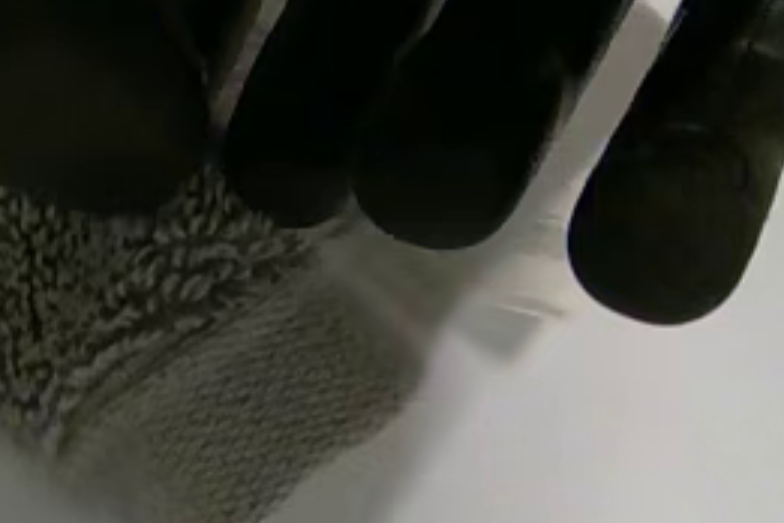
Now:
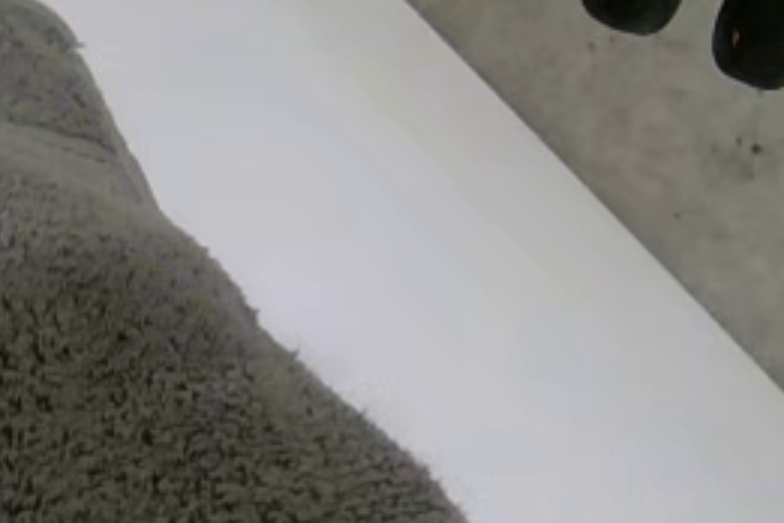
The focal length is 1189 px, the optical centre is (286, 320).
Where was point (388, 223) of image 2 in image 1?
out of view
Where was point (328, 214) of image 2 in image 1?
out of view
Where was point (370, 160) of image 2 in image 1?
out of view
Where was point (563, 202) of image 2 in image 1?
out of view
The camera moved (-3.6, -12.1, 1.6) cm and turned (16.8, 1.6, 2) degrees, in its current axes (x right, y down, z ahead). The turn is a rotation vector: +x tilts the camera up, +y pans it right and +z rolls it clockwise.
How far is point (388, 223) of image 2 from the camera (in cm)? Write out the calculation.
In image 1: out of view, so can't triangulate
Depth ≈ 45.3 cm
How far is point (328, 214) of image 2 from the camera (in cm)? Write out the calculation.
In image 1: out of view, so can't triangulate
Depth ≈ 42.7 cm
